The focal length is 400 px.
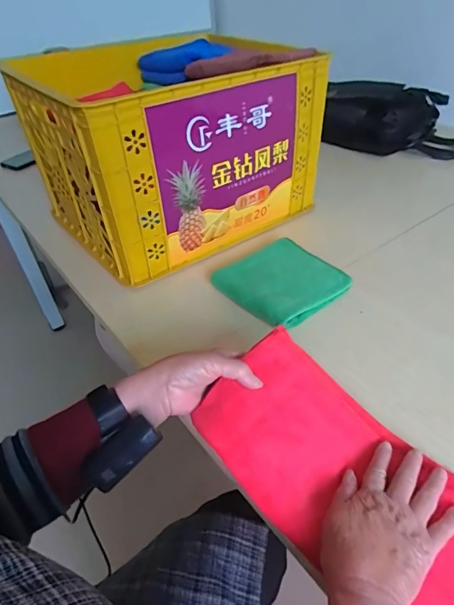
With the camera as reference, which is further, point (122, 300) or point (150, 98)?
point (122, 300)

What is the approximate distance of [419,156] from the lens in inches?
45.94

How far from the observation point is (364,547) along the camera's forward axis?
31.4 cm

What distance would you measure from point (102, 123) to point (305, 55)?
424 millimetres

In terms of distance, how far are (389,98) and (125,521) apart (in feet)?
4.321

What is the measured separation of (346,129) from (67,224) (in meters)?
0.938

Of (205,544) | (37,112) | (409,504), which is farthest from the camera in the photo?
(37,112)

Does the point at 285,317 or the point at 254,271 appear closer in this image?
the point at 285,317

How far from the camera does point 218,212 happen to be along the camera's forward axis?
726 millimetres

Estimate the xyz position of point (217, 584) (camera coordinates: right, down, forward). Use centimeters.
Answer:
(-1.2, 34.0, 47.2)

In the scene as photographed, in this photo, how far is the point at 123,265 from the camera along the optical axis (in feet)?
2.294

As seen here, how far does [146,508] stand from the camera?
681 mm

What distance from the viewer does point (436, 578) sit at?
322 millimetres

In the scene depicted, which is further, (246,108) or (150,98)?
(246,108)

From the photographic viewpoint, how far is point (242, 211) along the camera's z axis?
769mm

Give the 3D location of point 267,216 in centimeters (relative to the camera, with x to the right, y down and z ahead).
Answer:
(8.5, -17.7, 83.1)

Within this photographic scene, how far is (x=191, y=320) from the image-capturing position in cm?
62.8

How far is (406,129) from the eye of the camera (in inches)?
51.32

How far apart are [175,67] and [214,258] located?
42.5cm

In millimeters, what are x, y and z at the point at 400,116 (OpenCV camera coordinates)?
(548, -585, 1262)

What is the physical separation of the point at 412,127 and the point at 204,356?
1237 millimetres

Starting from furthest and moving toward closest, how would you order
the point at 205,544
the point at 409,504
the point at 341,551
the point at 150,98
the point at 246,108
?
the point at 246,108, the point at 150,98, the point at 205,544, the point at 409,504, the point at 341,551

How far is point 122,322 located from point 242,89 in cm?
41.4
